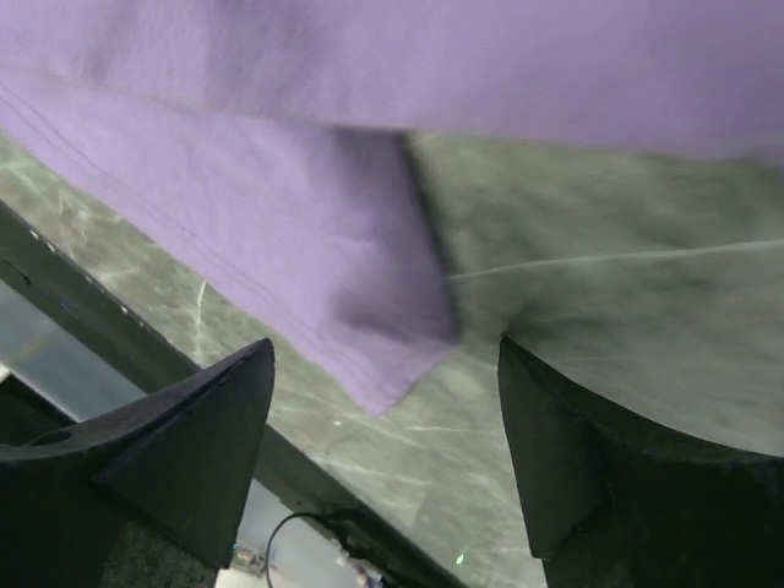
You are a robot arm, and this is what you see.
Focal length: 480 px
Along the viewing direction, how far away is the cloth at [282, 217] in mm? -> 157
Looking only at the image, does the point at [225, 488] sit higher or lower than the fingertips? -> lower
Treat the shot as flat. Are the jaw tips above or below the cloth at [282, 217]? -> below
